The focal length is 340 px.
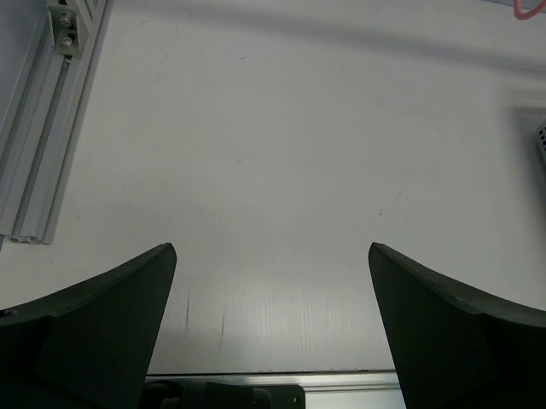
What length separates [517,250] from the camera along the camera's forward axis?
1.640 feet

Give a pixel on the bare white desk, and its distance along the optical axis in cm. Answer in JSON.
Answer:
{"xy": [273, 128], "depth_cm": 49.2}

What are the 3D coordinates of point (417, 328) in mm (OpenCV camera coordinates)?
(43, 36, 100)

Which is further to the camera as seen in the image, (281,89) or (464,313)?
(281,89)

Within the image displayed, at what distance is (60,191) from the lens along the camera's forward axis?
401 millimetres

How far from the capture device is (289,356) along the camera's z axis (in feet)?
1.28

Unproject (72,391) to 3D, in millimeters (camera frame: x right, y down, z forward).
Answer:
(-47, 42, 76)

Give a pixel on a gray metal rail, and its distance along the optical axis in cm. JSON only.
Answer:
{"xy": [43, 136], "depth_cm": 39.5}

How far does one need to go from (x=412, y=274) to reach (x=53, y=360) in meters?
0.10

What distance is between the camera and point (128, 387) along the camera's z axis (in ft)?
0.34

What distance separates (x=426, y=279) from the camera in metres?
0.10

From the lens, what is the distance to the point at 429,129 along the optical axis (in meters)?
0.55

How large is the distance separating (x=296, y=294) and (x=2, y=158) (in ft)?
1.26

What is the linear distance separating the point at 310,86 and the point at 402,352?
48.4 cm

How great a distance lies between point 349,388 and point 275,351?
9.7 cm

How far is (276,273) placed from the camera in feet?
1.38

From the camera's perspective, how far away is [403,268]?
0.11 metres

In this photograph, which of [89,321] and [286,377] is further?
[286,377]

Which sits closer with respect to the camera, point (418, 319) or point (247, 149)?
point (418, 319)
